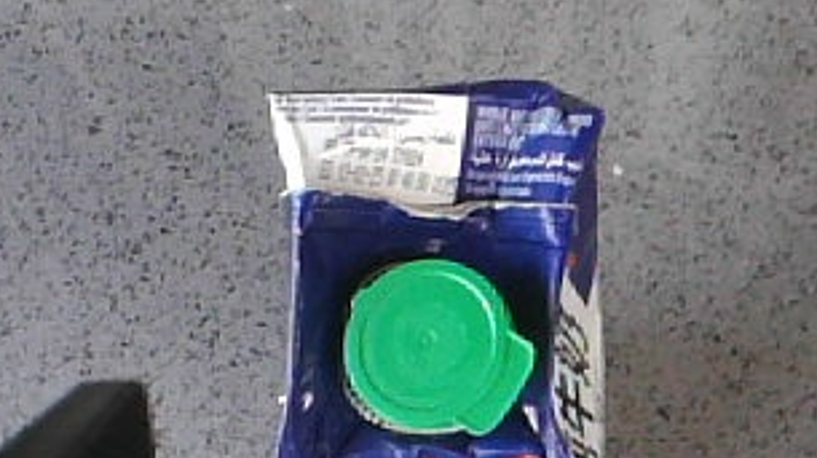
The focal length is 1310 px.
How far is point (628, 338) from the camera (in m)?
0.443
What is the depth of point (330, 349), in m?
0.248
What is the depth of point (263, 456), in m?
0.422
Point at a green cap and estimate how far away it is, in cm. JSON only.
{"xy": [435, 352], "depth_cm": 23.9}
